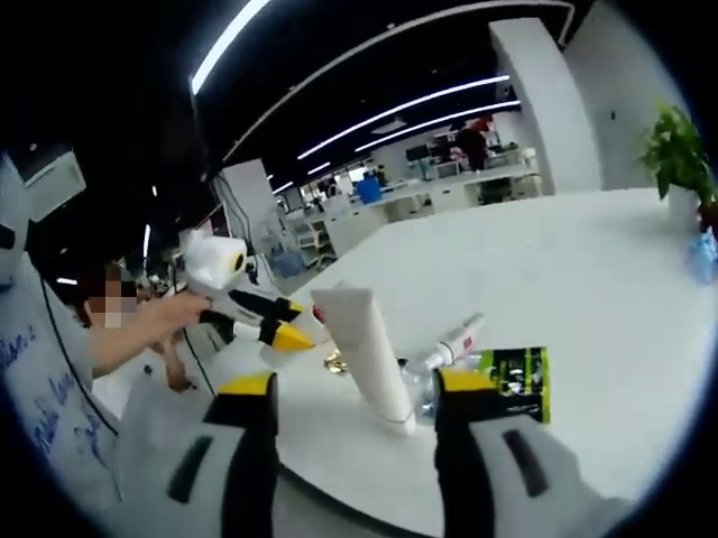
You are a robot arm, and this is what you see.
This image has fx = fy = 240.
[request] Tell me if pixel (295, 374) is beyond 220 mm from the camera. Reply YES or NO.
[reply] YES
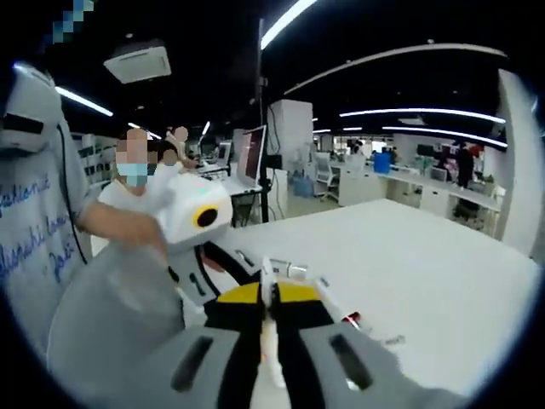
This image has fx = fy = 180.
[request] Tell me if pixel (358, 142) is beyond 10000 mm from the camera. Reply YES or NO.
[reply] NO
